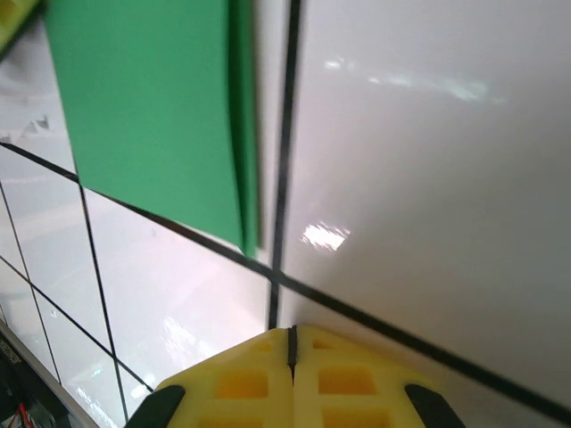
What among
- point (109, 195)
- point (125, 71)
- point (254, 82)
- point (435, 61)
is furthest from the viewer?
point (109, 195)

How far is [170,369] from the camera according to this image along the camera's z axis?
0.492ft

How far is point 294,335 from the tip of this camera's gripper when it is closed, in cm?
1.1

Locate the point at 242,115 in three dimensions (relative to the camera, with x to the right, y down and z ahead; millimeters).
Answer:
(-10, -24, 82)

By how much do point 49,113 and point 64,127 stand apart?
0.44 inches

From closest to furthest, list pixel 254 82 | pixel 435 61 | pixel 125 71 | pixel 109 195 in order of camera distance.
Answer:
pixel 435 61 < pixel 254 82 < pixel 125 71 < pixel 109 195

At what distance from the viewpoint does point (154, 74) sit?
9.5cm

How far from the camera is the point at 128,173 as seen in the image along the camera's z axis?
11.9cm

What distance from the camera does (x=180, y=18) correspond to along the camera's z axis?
0.273 feet

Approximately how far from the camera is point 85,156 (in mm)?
133

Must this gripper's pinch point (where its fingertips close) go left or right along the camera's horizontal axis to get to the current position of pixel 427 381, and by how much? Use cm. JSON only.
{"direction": "right", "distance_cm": 2.7}

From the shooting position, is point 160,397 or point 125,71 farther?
point 125,71

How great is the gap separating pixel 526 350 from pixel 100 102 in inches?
5.18

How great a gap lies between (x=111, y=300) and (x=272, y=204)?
118mm

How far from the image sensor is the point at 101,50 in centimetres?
10.5

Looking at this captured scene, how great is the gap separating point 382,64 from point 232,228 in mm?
56

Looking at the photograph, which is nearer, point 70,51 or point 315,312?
point 315,312

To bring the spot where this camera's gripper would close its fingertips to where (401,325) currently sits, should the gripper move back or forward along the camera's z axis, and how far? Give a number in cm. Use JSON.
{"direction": "back", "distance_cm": 1.8}

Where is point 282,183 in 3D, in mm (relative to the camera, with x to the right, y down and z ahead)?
(-1, -8, 82)

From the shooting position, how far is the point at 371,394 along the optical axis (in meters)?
0.065

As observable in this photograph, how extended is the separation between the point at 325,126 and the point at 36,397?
1.242 ft

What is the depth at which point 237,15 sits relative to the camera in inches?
2.91

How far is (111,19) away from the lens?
98 mm

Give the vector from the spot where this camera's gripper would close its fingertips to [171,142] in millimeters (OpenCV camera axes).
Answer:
(-34, -56, 7)

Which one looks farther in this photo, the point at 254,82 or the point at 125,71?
the point at 125,71

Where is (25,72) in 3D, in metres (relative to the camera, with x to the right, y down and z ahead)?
(-0.104, -0.058, 0.139)

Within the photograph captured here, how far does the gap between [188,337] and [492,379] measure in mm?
100
